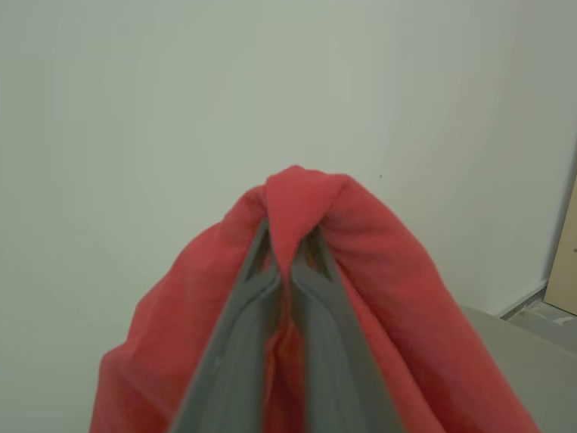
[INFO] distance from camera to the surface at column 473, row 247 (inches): 34
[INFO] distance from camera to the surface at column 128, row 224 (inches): 16
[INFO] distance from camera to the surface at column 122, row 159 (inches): 15
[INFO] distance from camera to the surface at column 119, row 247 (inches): 16
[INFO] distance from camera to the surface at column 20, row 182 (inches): 13
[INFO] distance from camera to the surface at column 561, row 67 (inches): 37
